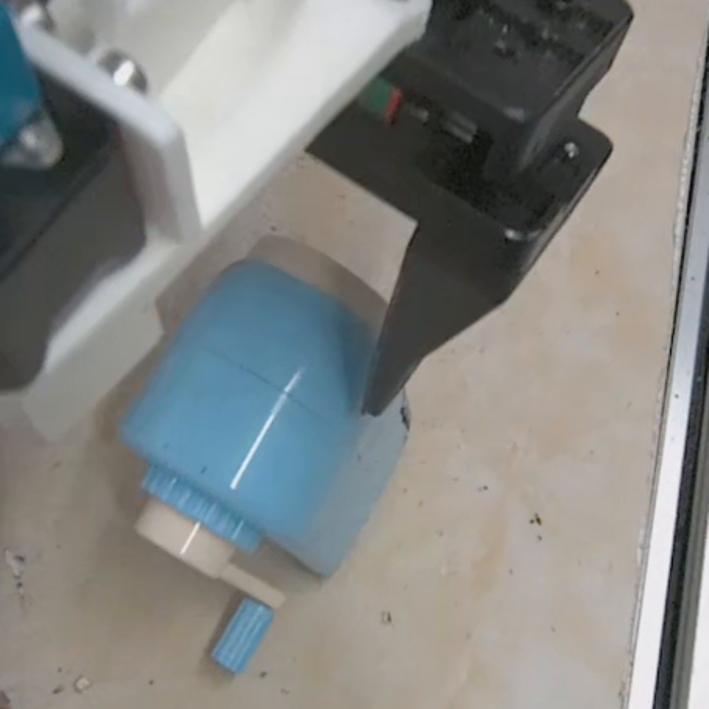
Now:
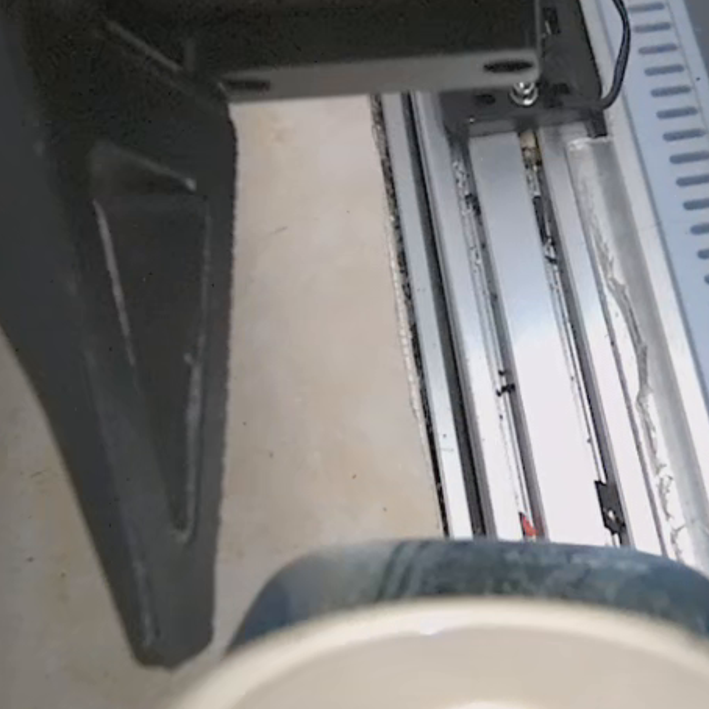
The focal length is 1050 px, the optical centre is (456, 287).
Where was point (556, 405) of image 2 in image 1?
out of view
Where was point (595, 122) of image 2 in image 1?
out of view
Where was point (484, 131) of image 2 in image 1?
out of view
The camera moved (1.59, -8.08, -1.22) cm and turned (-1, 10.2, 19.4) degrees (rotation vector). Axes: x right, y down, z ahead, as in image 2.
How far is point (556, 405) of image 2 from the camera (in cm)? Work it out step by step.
In image 1: out of view, so can't triangulate
Estimated depth ≈ 39.9 cm
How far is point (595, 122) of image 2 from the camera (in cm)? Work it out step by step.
In image 1: out of view, so can't triangulate
Estimated depth ≈ 45.1 cm
